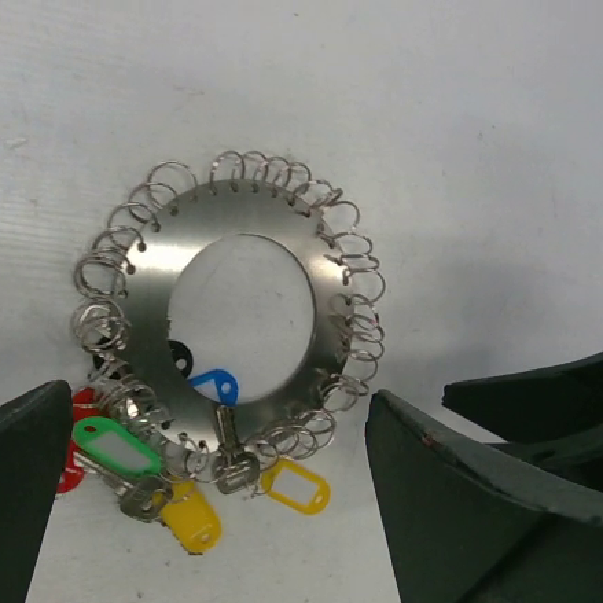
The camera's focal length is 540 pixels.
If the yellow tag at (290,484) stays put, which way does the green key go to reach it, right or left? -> Right.
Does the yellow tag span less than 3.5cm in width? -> Yep.
